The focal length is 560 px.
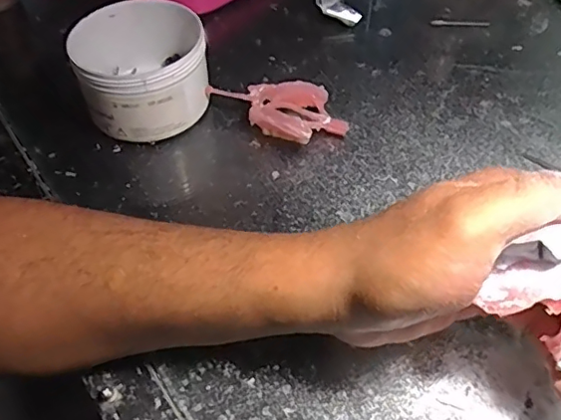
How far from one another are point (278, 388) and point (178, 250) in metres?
0.091

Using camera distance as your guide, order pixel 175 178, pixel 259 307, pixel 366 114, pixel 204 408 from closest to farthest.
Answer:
pixel 259 307 → pixel 204 408 → pixel 175 178 → pixel 366 114

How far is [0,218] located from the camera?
0.837 feet

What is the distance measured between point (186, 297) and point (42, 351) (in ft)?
0.261

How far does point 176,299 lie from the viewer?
0.238 metres

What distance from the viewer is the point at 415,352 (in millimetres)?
290

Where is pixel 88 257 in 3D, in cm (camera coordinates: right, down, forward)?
(-8.7, 2.1, 24.6)

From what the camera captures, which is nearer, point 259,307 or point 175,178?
point 259,307

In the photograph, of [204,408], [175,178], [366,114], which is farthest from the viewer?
[366,114]

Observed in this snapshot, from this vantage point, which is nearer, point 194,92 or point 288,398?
point 288,398

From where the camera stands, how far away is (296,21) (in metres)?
0.482

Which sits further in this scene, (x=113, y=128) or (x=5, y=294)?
(x=113, y=128)

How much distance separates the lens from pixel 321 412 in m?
0.271

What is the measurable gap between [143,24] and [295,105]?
0.127 meters

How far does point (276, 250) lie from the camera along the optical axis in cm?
23.7

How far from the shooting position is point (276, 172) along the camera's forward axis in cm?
37.1

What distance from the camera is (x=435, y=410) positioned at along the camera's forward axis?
0.272 metres

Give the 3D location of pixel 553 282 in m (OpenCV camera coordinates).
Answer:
(0.103, 0.027, 0.218)

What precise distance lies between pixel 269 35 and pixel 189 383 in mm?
308

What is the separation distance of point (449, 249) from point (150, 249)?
4.89 inches

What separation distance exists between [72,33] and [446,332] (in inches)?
12.09

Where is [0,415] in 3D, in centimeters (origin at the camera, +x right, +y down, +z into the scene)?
(-51.9, 38.2, 101.4)

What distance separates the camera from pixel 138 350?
0.875 feet
